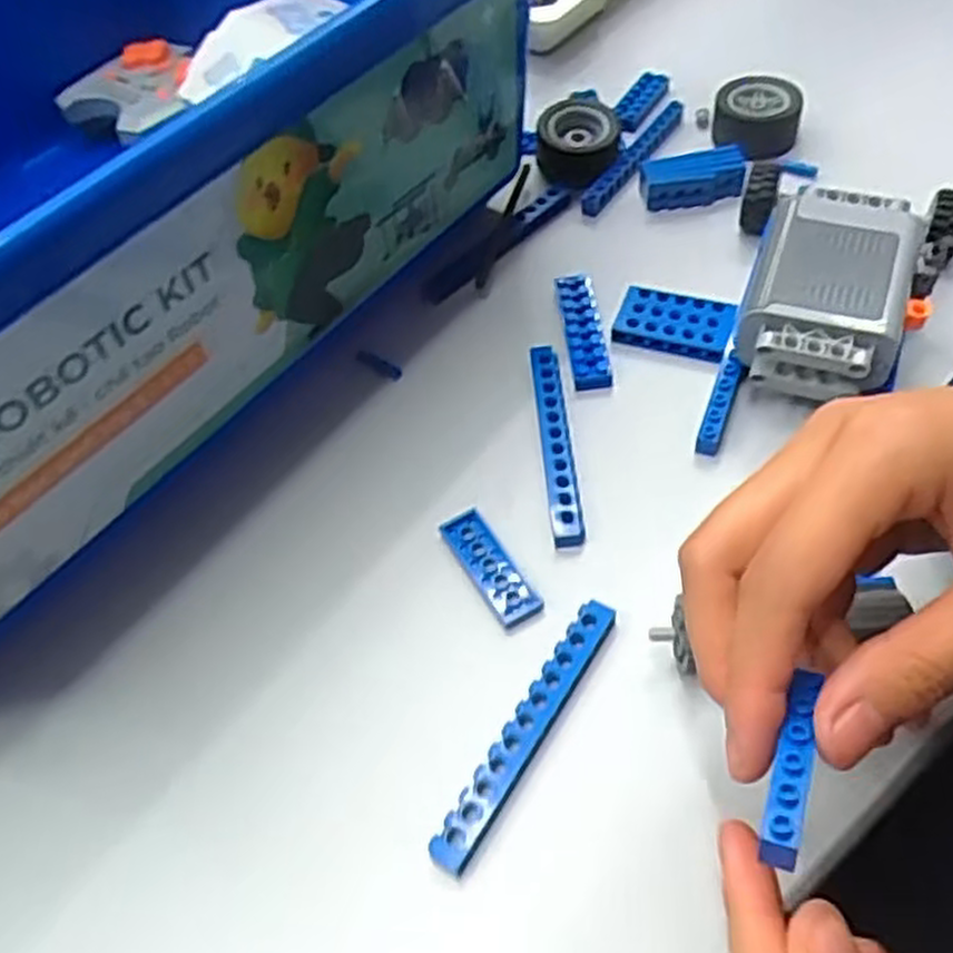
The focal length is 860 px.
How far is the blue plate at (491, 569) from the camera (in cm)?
30.5
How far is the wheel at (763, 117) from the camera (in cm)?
43.3
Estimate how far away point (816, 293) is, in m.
0.312
